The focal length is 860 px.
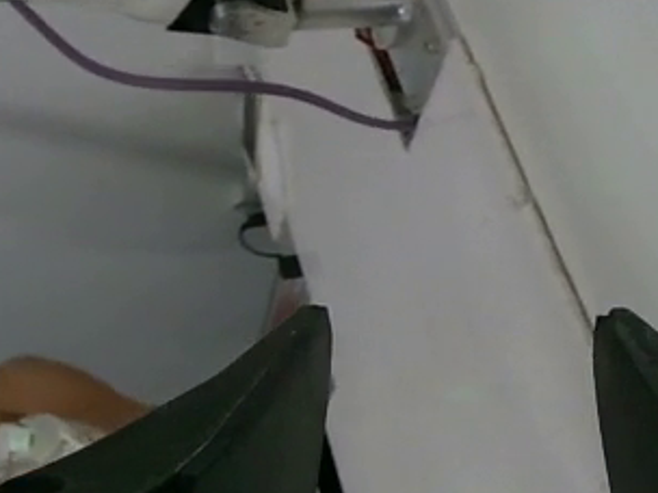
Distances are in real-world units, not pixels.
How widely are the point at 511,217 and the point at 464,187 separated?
6.2 cm

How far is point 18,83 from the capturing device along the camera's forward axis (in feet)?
3.738

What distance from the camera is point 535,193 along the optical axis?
48.1 centimetres

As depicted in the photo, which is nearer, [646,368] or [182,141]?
[646,368]

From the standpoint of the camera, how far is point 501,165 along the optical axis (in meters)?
0.507

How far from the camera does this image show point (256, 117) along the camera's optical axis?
108.6 centimetres

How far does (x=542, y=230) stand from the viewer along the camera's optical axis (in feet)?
1.561

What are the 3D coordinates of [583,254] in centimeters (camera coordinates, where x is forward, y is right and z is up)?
(44.1, 13.5, -0.4)

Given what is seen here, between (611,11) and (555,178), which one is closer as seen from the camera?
(611,11)

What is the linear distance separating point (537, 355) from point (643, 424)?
40.8 cm

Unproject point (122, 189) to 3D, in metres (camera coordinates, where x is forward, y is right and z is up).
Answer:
(1.364, -0.308, 0.089)

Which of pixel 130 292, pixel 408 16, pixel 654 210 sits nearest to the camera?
pixel 654 210

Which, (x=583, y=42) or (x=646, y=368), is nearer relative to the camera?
(x=646, y=368)

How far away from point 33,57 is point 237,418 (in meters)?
1.099

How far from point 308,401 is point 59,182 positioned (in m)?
1.251

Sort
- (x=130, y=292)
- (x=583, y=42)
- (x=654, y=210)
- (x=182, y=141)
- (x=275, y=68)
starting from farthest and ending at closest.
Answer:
(x=130, y=292) → (x=182, y=141) → (x=275, y=68) → (x=583, y=42) → (x=654, y=210)

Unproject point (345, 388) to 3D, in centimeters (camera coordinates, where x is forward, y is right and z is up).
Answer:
(91.3, 2.0, -14.8)

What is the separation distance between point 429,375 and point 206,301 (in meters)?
1.072

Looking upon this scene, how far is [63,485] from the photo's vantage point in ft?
0.266

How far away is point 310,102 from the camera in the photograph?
846mm

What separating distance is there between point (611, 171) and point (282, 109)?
62.8 cm

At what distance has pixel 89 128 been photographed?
1237mm

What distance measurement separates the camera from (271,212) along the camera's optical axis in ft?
3.589
